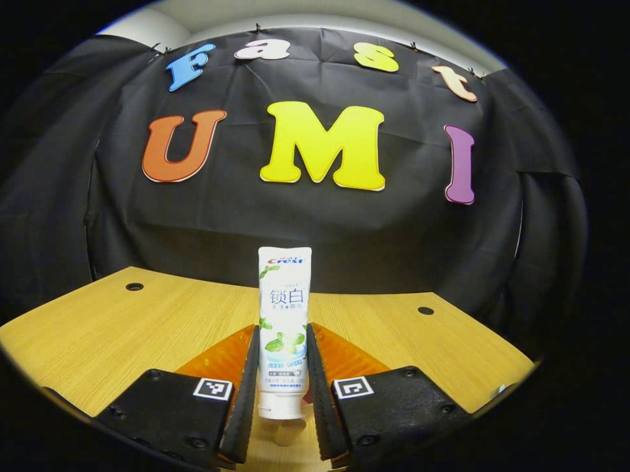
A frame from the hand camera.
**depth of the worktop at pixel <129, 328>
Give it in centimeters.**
25.8 cm.

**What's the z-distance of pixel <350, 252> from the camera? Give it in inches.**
24.4 in.

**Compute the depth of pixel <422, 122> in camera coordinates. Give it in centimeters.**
58.8 cm.

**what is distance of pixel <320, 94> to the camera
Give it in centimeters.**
53.4 cm.

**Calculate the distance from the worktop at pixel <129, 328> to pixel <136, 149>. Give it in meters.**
0.660 m.

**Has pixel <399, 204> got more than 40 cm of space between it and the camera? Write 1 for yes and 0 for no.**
1

